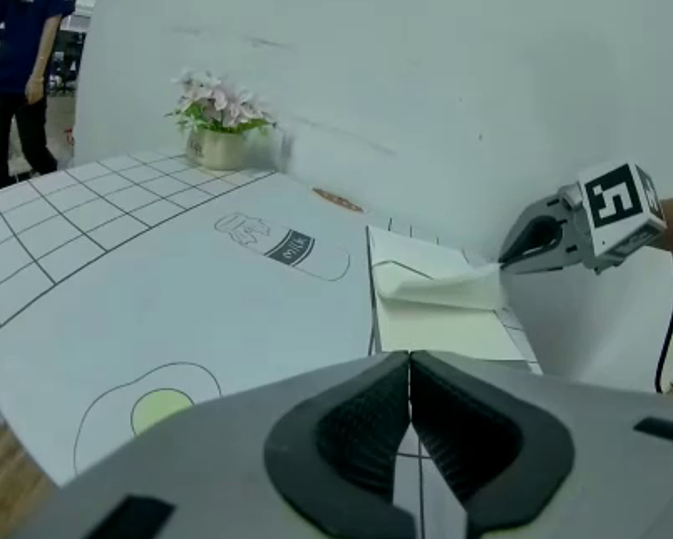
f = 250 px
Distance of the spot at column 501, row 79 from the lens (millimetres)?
370 millimetres
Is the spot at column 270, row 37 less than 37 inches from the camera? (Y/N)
Y
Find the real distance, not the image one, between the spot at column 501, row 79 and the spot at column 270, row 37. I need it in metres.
0.563 metres
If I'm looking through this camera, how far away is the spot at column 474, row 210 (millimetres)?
523 millimetres
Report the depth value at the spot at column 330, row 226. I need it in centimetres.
45.7 centimetres
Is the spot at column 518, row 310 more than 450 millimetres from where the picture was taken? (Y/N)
Y
